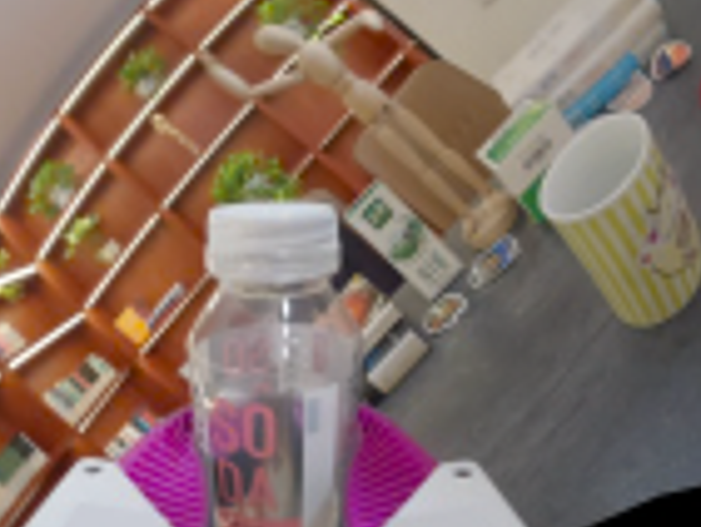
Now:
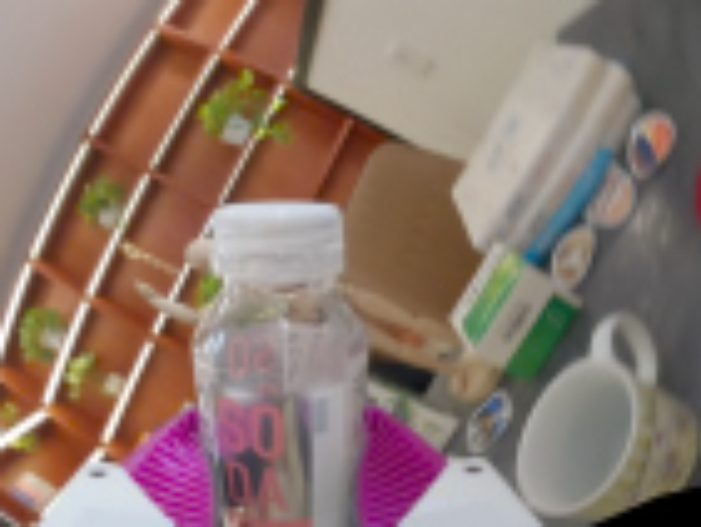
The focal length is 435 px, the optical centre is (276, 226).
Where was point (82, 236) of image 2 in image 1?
[115, 100]
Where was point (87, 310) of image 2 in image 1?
[102, 173]
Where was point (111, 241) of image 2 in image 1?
[143, 110]
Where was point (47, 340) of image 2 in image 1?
[55, 196]
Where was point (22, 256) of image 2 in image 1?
[52, 109]
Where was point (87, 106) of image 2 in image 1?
out of view
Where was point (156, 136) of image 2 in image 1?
[211, 21]
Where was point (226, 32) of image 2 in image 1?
out of view
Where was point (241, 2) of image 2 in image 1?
out of view
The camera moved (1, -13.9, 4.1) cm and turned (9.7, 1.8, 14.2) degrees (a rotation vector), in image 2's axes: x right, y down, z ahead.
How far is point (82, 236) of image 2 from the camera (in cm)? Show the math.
Match in image 1: (115, 100)
Lens distortion: too large to triangulate
Estimated depth ≈ 252.5 cm
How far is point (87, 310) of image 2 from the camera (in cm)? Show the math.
Match in image 1: (102, 173)
Lens distortion: too large to triangulate
Estimated depth ≈ 248.6 cm
